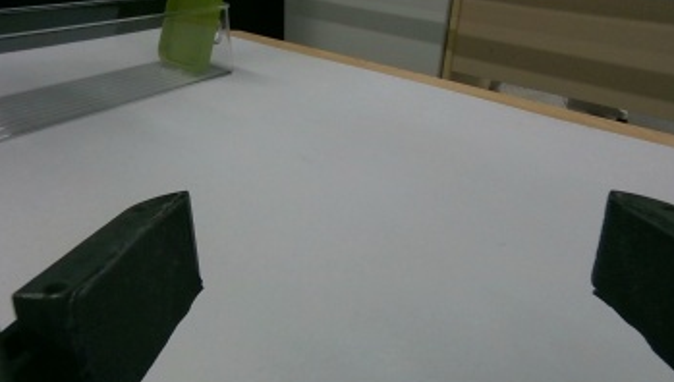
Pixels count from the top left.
**nearer the camera? the rack near <64, 97> or the case near <197, 6>**
The rack is nearer the lens.

**Find the distance between the spot at <296, 334> and the camera. Report lengths in mm.**
That's 186 mm.

**Is the camera closer to the spot at <211, 190> than to the spot at <458, 271>?**
No

